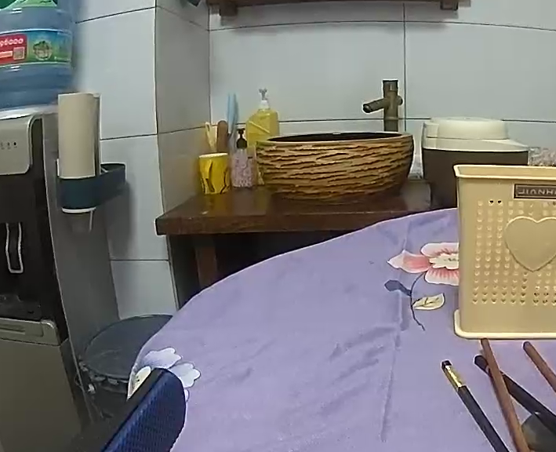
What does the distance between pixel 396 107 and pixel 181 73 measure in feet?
1.944

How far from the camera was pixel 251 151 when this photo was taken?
1.309m

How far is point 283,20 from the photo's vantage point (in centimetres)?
134.9

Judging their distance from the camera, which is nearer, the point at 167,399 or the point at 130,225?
the point at 167,399

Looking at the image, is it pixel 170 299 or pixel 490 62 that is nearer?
pixel 170 299

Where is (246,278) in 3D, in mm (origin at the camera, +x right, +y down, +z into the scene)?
(-41, 66, 610)

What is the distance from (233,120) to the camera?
55.39 inches

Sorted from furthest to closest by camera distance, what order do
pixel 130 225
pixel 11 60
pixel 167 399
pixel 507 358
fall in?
1. pixel 130 225
2. pixel 11 60
3. pixel 507 358
4. pixel 167 399

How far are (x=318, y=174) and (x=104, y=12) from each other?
25.56 inches

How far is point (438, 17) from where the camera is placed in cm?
127.1

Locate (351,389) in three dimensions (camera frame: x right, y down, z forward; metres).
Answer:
(0.054, 0.127, 0.355)

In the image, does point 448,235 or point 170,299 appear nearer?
point 448,235

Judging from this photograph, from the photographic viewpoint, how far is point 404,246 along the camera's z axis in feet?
2.229

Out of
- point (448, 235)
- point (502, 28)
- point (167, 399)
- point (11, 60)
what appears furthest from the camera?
point (502, 28)

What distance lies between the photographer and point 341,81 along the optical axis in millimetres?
1363

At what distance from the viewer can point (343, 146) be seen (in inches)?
38.70

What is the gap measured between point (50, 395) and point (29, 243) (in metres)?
0.335

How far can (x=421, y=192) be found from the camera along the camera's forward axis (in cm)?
109.3

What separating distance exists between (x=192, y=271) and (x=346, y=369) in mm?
851

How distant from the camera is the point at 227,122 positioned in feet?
4.588

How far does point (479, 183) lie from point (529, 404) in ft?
0.603

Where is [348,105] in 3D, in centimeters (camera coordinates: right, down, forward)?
(20.0, -35.5, 137.7)

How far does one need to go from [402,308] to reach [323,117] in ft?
3.287
